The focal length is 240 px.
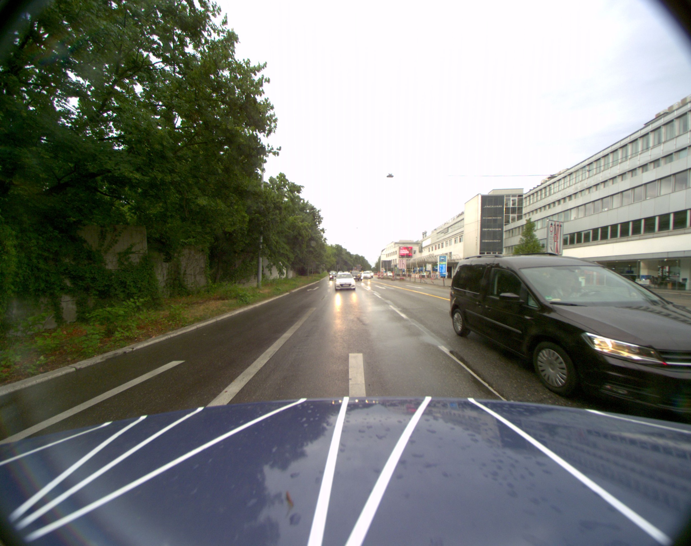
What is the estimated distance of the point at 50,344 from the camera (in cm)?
546

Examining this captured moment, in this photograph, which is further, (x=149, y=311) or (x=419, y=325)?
(x=149, y=311)

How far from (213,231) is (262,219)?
6969 millimetres

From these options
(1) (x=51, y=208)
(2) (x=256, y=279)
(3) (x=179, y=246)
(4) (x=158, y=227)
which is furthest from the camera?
(2) (x=256, y=279)

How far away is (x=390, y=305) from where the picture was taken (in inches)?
445

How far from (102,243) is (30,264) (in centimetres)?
195

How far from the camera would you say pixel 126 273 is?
8.38 m

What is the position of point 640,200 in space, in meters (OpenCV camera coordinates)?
(33.76, -8.65, 27.91)

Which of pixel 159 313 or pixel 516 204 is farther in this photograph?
pixel 516 204

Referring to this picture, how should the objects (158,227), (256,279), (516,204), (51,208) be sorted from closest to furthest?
(51,208) < (158,227) < (256,279) < (516,204)

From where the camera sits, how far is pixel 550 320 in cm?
307

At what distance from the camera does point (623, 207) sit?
2656 cm

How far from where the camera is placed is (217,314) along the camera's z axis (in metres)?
9.33

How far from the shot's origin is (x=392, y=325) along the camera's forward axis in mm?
7448

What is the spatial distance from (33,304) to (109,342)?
9.21ft

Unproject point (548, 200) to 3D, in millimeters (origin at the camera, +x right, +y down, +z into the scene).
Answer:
(37419, -13901, 45039)

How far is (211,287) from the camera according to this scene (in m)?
14.0

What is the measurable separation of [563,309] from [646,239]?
1311 inches

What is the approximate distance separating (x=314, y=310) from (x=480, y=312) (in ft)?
23.9

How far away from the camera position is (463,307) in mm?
5241

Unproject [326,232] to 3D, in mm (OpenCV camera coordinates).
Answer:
(-3548, -7546, 42036)

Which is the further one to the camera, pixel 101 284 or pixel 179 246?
pixel 179 246

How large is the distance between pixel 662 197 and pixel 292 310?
1393 inches
